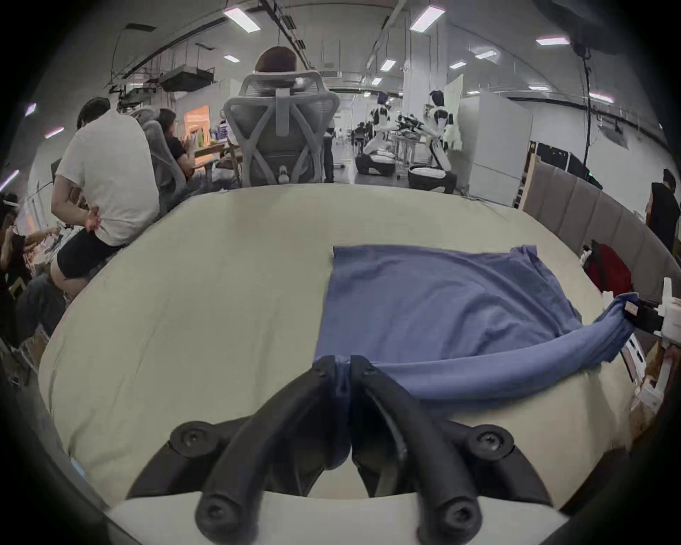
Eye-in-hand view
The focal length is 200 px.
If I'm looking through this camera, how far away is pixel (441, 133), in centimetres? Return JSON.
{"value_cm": 201.7}
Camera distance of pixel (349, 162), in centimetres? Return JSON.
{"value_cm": 377.5}
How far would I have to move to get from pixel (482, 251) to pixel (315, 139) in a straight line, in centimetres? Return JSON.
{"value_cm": 87.9}
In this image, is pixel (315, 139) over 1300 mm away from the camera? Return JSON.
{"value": false}
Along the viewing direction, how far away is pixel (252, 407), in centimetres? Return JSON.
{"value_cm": 18.2}
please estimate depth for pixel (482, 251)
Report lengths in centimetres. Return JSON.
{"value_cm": 46.4}
